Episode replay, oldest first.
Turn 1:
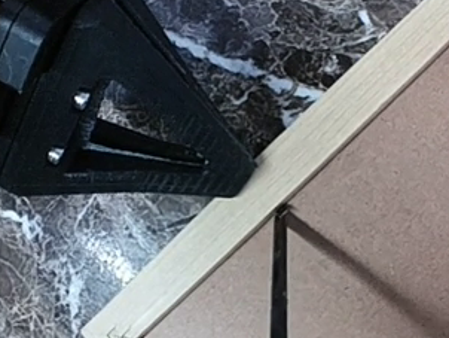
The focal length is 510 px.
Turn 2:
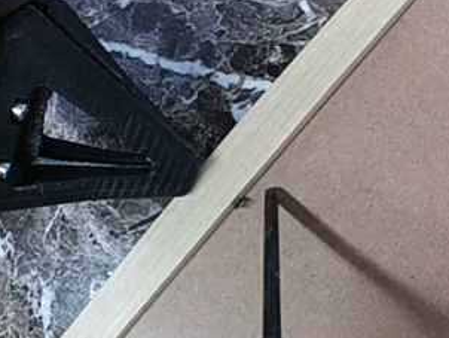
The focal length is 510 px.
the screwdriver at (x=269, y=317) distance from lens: 11.8 centimetres
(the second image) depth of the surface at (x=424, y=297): 14.8 centimetres
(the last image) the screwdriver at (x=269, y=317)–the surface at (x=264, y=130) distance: 7.6 centimetres
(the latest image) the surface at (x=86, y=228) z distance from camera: 22.0 centimetres
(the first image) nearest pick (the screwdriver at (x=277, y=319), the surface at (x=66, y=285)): the screwdriver at (x=277, y=319)
